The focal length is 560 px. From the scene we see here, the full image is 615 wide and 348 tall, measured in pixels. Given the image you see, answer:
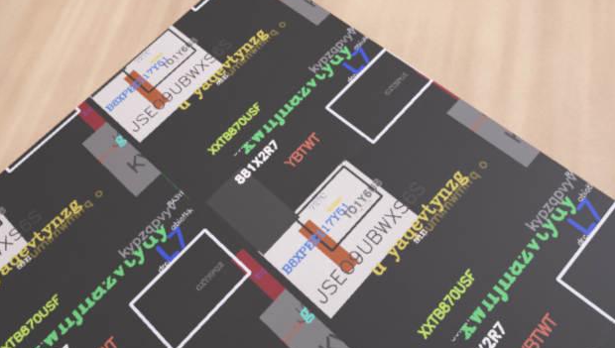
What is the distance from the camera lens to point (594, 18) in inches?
6.07

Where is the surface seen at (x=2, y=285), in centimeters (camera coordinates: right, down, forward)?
(-7.0, 2.6, 13.0)

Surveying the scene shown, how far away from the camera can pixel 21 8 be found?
0.587 feet

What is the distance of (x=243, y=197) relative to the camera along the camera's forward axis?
13.2cm

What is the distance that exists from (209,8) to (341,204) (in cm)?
7.0

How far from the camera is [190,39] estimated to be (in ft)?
0.50

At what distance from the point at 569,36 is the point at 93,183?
0.13m

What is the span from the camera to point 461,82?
0.15 metres

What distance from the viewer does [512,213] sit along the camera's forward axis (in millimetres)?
123

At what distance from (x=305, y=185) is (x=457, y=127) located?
39 mm

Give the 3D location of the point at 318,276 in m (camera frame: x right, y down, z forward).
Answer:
(0.002, 0.022, 0.122)

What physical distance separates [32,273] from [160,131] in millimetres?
44

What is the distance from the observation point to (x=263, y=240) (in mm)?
127

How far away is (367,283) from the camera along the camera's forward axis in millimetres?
121

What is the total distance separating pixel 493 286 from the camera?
118 millimetres

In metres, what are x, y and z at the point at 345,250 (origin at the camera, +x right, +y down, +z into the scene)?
(0.008, 0.017, 0.124)
